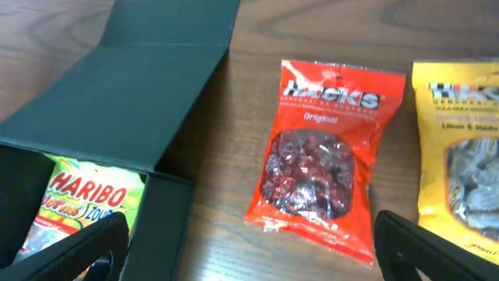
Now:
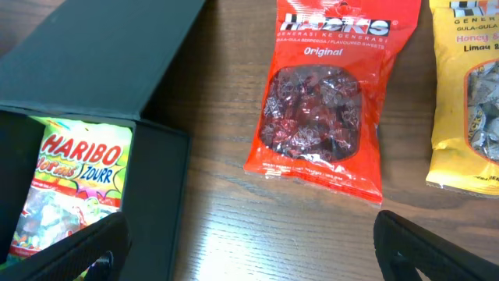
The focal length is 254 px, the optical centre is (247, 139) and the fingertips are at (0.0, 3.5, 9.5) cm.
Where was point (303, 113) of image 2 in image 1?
[301, 172]
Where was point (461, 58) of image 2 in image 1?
[441, 134]
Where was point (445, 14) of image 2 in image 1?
[425, 94]
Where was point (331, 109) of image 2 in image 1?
[327, 171]
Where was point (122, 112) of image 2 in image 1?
[138, 163]
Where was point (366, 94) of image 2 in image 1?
[359, 160]
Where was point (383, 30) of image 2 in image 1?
[373, 104]
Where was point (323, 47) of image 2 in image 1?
[320, 114]
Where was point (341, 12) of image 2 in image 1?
[337, 84]
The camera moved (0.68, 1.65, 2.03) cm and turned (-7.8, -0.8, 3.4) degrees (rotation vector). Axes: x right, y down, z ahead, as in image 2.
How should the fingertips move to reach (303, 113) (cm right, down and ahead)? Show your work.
Same point in image 1: (301, 172)
Lens distortion: small
Corrected for the turn = (301, 172) rotated by (7.8, 0.8, -3.4) degrees = (305, 134)
Parallax in y = 134 − 113 = 21 px
Pixels from centre = 134 − 139 = -5 px
Depth = (focal length × move down − pixels from centre × move ahead) ÷ parallax = (254 × 1.65 − (-5) × 2.03) ÷ 21 = (419.1 − (-10.15)) ÷ 21 = 429.25 ÷ 21 = 20.4 cm
Right of the camera = (x − centre x) × depth ÷ focal length = (303 − 247) × 20.4 ÷ 254 = 4.5 cm
Down from the camera = (y − centre y) × depth ÷ focal length = (113 − 139) × 20.4 ÷ 254 = -2.1 cm
Offset = (right, down, depth) − fingertips = (4.5, -2.1, 20.4) − (0.0, 3.5, 9.5) = (4.5, -5.6, 10.9) cm
Between the fingers? no
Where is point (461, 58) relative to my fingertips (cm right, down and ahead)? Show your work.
Same point in image 1: (441, 134)
Lens distortion: small
Corrected for the turn = (441, 134) rotated by (7.8, 0.8, -3.4) degrees = (448, 87)
Parallax in y = 87 − 58 = 29 px
Pixels from centre = 87 − 139 = -52 px
Depth = (focal length × move down − pixels from centre × move ahead) ÷ parallax = (254 × 1.65 − (-52) × 2.03) ÷ 29 = (419.1 − (-105.56)) ÷ 29 = 524.66 ÷ 29 = 18.1 cm
Right of the camera ≈ 15.5 cm
Down from the camera ≈ -5.8 cm
Offset = (right, down, depth) − fingertips = (15.5, -5.8, 18.1) − (0.0, 3.5, 9.5) = (15.5, -9.3, 8.6) cm
Between the fingers? no
